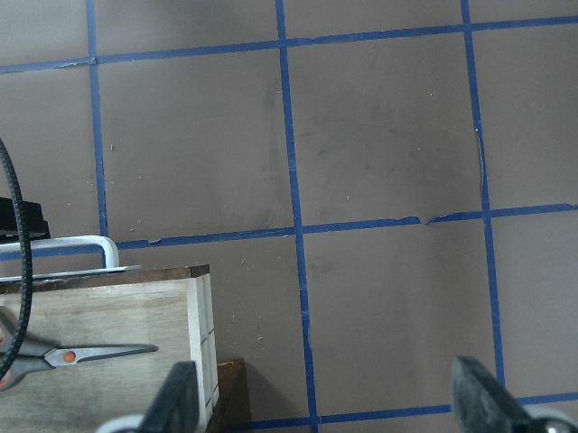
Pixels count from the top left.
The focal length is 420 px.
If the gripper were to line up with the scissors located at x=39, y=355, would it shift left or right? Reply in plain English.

Relative to my fingers, the scissors located at x=39, y=355 are on my left.

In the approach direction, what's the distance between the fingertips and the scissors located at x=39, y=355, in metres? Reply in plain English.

The along-axis distance from the fingertips to the scissors located at x=39, y=355 works out to 0.220 meters.

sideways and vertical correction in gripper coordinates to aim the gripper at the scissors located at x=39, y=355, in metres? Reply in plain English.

To line the gripper up with the scissors located at x=39, y=355 in its own frame, it should move 0.250 meters left and 0.096 meters down.

